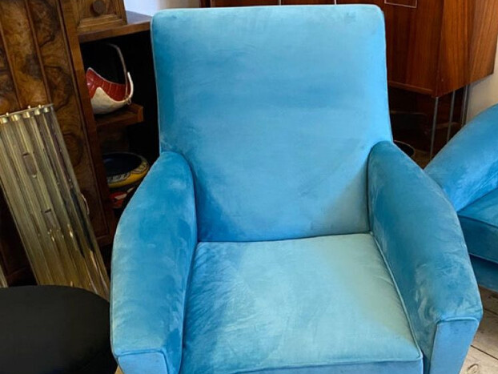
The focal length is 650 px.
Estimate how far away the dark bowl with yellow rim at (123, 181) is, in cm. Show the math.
Endpoints: (119, 152), (119, 209)
True size ≈ 19.4 cm
Apparent size = 209 - 152 = 57 px
Depth = focal length * true size / apparent size = 650 * 19.4 / 57 = 221.2 cm
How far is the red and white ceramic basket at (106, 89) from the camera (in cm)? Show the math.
Endpoints: (109, 44), (109, 113)
True size ≈ 21.2 cm
Apparent size = 113 - 44 = 69 px
Depth = focal length * true size / apparent size = 650 * 21.2 / 69 = 199.7 cm
